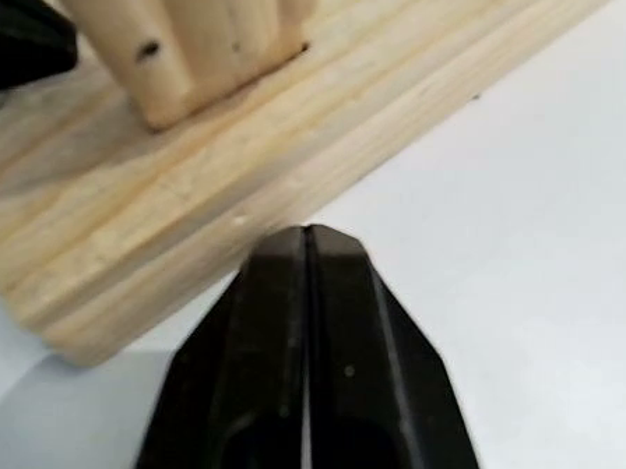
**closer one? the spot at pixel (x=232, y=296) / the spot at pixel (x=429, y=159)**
The spot at pixel (x=232, y=296)

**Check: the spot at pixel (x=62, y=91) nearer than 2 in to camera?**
No

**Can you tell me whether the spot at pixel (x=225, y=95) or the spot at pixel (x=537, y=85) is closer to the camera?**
The spot at pixel (x=225, y=95)

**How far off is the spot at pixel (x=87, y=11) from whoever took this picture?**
Approx. 2.3 in

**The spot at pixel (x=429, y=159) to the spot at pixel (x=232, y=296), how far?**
Approx. 2.7 in

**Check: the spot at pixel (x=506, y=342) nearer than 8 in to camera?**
Yes

